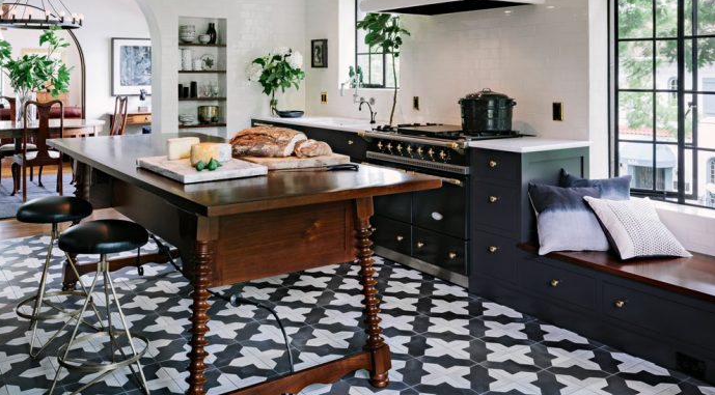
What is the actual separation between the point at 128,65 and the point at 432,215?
10.1m

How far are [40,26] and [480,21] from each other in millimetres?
5977

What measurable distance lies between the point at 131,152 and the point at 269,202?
66.3 inches

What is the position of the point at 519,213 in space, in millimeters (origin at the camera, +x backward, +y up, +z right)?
(-4450, -97, 1004)

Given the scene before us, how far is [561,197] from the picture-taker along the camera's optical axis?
167 inches

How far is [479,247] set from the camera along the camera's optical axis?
479 centimetres

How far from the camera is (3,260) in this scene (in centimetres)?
564

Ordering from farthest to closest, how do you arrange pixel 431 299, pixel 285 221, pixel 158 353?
pixel 431 299 → pixel 158 353 → pixel 285 221

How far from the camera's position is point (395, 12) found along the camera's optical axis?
5795 mm

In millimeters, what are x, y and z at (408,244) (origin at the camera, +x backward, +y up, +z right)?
(-5438, -354, 385)

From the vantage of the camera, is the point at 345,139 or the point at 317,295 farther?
the point at 345,139

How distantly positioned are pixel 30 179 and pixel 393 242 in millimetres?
6439

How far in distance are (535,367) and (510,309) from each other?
94 centimetres

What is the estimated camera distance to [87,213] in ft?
13.4

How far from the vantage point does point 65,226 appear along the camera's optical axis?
686 centimetres

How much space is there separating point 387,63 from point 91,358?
4.22 meters

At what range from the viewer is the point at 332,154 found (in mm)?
3629

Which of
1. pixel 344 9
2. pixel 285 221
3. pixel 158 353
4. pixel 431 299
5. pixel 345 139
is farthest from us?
pixel 344 9

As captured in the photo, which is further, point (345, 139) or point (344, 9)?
point (344, 9)

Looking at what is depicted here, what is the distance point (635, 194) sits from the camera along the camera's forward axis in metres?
4.67

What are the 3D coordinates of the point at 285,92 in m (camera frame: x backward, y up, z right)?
(-7.99, 1.17, -0.80)

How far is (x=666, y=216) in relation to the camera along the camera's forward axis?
4.31 meters

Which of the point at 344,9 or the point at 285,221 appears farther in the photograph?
the point at 344,9
